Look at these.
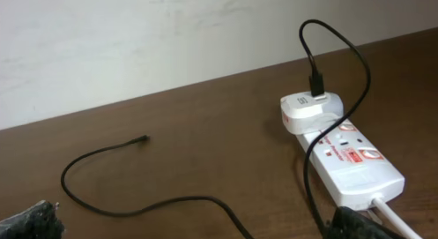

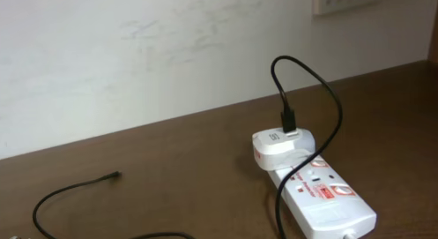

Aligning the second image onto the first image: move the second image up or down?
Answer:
up
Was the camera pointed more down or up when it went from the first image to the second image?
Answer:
up
